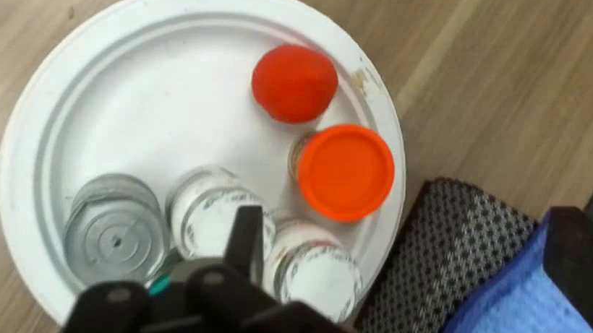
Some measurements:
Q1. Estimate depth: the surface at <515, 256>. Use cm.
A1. Approx. 29.2 cm

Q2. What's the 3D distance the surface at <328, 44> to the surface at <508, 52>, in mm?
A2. Approx. 134 mm

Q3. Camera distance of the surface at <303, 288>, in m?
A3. Approx. 0.240 m

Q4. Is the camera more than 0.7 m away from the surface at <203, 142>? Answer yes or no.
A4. No

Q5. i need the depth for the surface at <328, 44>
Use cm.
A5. Approx. 29.3 cm

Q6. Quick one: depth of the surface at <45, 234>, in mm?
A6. Approx. 272 mm

